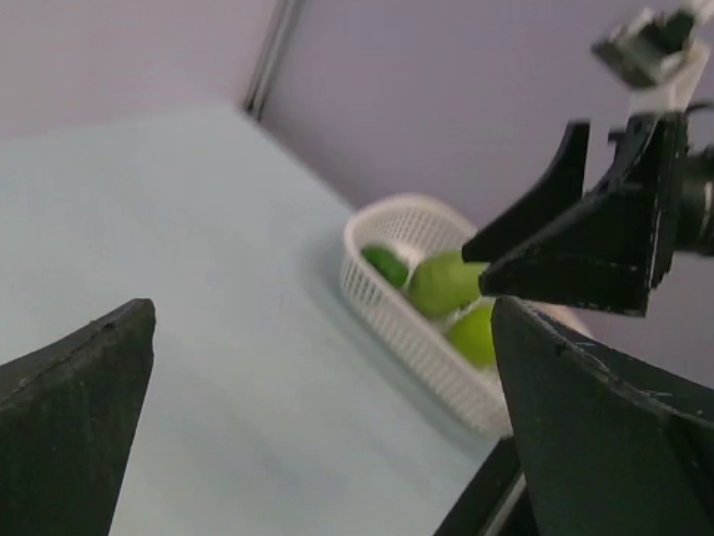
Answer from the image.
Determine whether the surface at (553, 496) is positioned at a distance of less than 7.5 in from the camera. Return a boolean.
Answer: True
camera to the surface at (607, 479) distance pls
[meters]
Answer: 0.094 m.
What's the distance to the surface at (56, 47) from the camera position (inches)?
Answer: 28.0 in.
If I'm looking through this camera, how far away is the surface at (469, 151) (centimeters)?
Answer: 88.4 cm.
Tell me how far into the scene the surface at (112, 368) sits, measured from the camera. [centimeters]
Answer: 11.9 cm.
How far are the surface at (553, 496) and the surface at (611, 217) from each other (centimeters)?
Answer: 21.6 cm.
